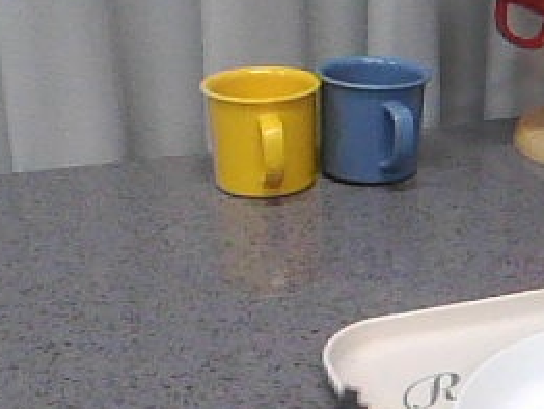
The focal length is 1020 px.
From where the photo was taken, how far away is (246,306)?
51.2cm

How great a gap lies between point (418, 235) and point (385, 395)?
172mm

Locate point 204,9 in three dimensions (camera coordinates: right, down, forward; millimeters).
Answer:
(-45, -132, 703)

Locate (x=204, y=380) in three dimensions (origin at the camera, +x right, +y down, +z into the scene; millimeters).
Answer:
(-30, 78, 449)

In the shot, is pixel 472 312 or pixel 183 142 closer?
pixel 472 312

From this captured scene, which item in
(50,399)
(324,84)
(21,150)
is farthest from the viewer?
(21,150)

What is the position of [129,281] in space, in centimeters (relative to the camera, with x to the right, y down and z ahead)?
(-7.5, 4.1, 54.6)

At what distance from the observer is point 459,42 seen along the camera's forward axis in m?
0.762

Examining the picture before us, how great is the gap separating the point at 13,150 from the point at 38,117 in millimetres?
29

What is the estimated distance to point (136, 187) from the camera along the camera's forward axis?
2.221ft

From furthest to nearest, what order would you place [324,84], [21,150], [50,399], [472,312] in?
[21,150]
[324,84]
[472,312]
[50,399]

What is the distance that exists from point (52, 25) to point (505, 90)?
33.7 centimetres

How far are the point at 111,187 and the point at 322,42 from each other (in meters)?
0.187

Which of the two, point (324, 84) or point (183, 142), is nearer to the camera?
point (324, 84)

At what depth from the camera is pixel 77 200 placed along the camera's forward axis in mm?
657

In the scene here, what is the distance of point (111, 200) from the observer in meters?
0.655

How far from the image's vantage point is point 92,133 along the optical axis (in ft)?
2.331

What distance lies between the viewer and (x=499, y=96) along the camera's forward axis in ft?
2.565

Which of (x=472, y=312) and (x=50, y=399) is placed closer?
(x=50, y=399)

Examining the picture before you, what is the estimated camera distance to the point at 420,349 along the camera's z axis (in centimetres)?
46.0

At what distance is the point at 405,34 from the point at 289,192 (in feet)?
0.532

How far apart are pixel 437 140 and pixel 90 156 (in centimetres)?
24.8

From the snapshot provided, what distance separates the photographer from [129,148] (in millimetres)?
730
